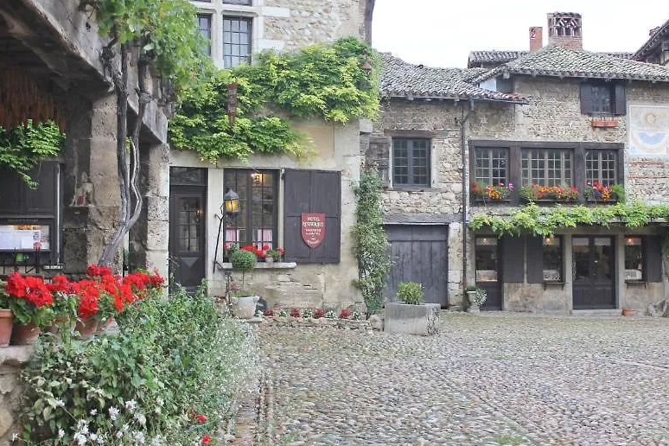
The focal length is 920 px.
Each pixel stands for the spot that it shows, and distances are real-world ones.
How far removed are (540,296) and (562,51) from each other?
679 cm

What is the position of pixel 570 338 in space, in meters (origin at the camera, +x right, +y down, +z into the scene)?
(3.75, 1.83, 14.57)

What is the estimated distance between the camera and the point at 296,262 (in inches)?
638

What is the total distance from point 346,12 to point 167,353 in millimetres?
11836

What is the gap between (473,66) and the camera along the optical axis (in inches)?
1144

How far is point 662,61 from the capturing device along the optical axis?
2864 cm

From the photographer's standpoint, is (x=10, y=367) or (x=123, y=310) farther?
(x=123, y=310)

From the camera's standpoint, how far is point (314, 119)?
1621cm

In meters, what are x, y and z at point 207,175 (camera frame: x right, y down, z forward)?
(-2.19, -0.82, 16.08)

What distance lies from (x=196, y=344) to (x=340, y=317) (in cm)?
927

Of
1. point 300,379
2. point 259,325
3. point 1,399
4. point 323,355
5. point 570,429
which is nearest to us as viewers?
point 1,399

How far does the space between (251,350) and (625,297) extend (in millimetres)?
16478

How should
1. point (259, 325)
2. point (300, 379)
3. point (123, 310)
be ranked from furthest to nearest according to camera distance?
point (259, 325) → point (300, 379) → point (123, 310)

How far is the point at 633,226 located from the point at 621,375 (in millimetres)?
13539

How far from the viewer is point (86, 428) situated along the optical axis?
3.62 metres

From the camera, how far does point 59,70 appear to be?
6.07 meters

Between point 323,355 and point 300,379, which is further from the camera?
point 323,355

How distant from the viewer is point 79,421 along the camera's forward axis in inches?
150

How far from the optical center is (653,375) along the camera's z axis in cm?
963

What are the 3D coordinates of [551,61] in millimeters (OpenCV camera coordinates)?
(5541, -4126, 23442)

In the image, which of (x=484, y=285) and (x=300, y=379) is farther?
(x=484, y=285)

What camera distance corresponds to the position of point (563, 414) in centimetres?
713

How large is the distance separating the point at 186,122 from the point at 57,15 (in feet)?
35.2
